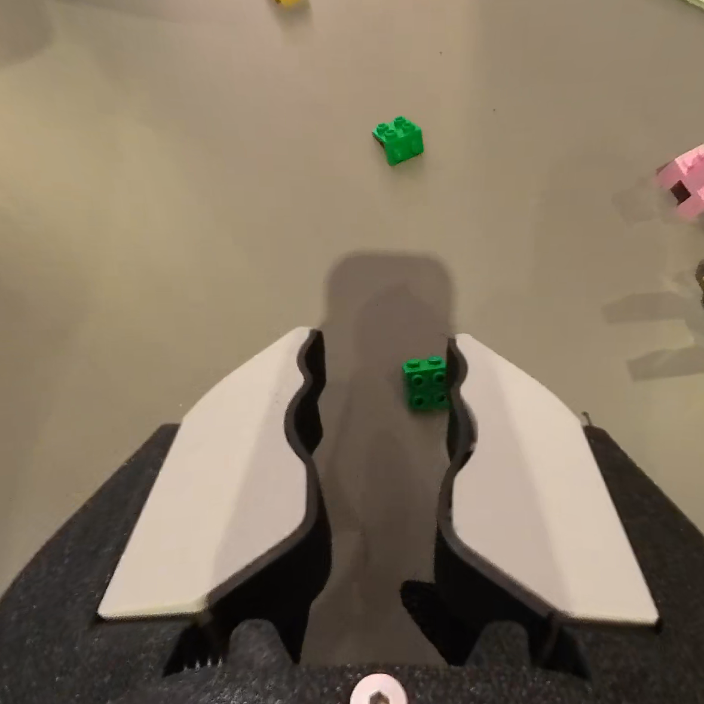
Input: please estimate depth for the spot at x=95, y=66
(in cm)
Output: roughly 21.3cm
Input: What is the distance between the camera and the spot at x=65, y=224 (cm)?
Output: roughly 19.7cm
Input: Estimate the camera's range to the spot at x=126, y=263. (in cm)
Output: roughly 19.3cm
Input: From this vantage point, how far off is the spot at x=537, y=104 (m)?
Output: roughly 0.212m
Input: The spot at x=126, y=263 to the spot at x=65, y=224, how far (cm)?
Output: roughly 2.9cm
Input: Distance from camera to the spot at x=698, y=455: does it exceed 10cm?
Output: yes
